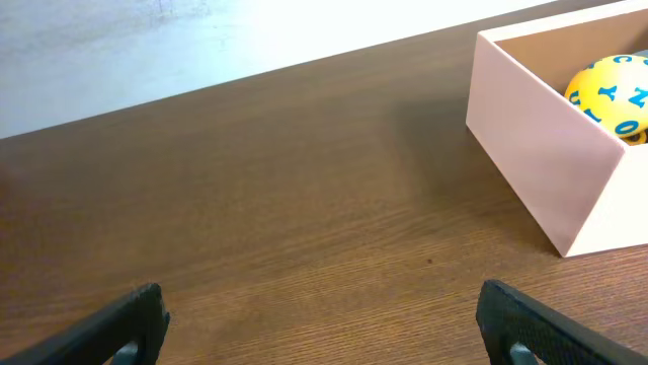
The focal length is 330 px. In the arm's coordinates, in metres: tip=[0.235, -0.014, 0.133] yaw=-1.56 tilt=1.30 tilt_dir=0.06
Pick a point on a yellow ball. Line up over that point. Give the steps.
Yellow ball: pixel (605, 91)
Going straight down, the gripper lands: below the image
Error right in the image ≈ 0.208 m
Error up in the image ≈ 0.186 m
Image right, in the arm's axes = (cos(yaw), sin(yaw)) = (cos(-1.56), sin(-1.56)) = (0.011, -1.000)
Image up, in the arm's axes = (-sin(yaw), cos(yaw)) = (1.000, 0.011)
Move = error right × image right + error up × image up = 0.208 × (0.011, -1.000) + 0.186 × (1.000, 0.011) = (0.188, -0.206) m
New position = tip + move = (0.235, -0.014) + (0.188, -0.206) = (0.423, -0.220) m
Distance to move = √(0.188² + (-0.206)²) = 0.279 m
Already lined up (within 0.02 m)? 0.279 ≥ 0.02, so no
